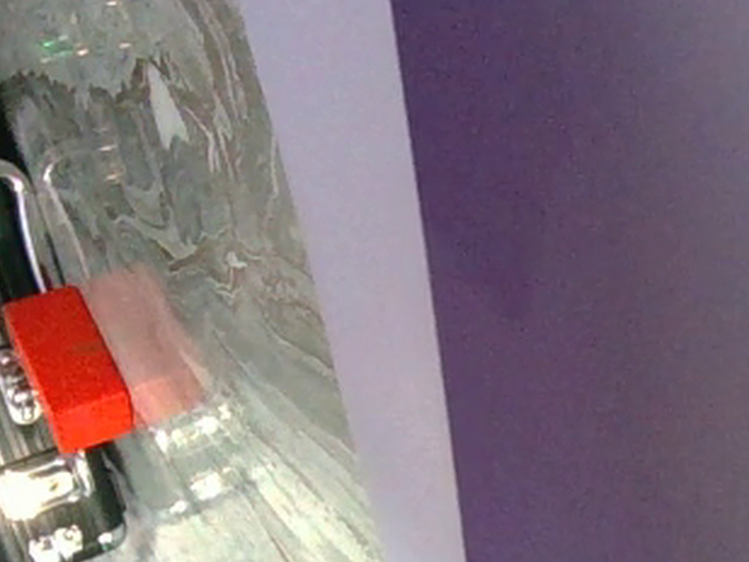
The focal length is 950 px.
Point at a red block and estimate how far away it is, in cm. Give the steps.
Pixel: (69, 362)
Edge pixels: (39, 295), (103, 442)
Size in pixels = sqrt((103 - 39)^2 + (442 - 295)^2) = 160 px
Physical size ≈ 6.5 cm
Distance = focal length * physical size / size in pixels = 950 * 6.5 / 160 = 38.6 cm
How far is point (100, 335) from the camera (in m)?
0.38
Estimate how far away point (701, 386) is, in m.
0.08
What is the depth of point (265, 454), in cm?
22.6
